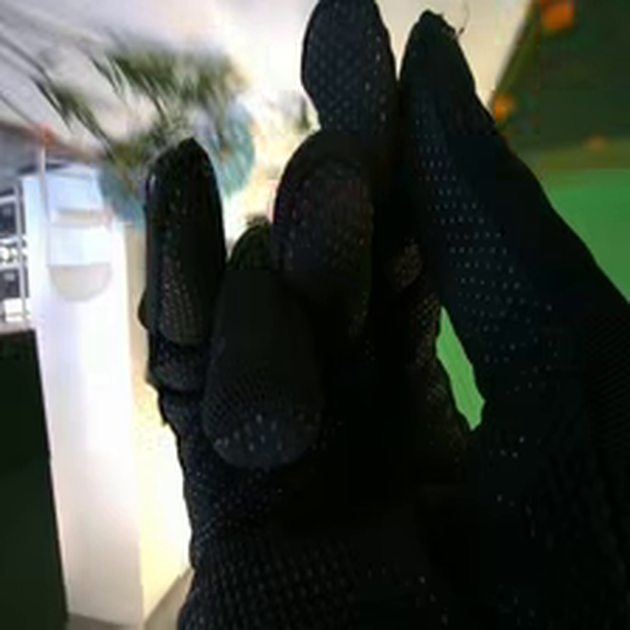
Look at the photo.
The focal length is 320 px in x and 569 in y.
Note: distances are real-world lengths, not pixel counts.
Could you work out the distance between pixel column 52, row 338 and pixel column 133, row 43? Reply in plain English.
Answer: Straight-line distance, pixel column 52, row 338 to pixel column 133, row 43: 3138 mm.
Could you work out the distance between pixel column 85, row 274 and pixel column 23, row 383? Reply in plain English.
Answer: Straight-line distance, pixel column 85, row 274 to pixel column 23, row 383: 2203 mm.
Could you work out the distance between pixel column 1, row 397 and pixel column 243, row 85? Reply in plain English.
Answer: Straight-line distance, pixel column 1, row 397 to pixel column 243, row 85: 684 mm.
What's the depth of pixel column 23, row 383 in this frame? Answer in a sentence.
Answer: Pixel column 23, row 383 sits 600 mm from the camera.
Let me know whether pixel column 52, row 338 is farther from the camera than 1800 mm. Write 1 for yes and 0 for no.
Answer: 1
Depth estimate for pixel column 85, row 274, please. Answer in a sentence.
Answer: The estimated depth of pixel column 85, row 274 from the camera is 2416 mm.
How far back from the lens is pixel column 12, row 400? Answer in a sentence.
Answer: Along the camera's viewing axis, pixel column 12, row 400 is 584 mm out.
If I'm looking through this camera, how far away is pixel column 133, row 43? Answer in a sentence.
Answer: In camera coordinates, pixel column 133, row 43 has a depth of 141 mm.
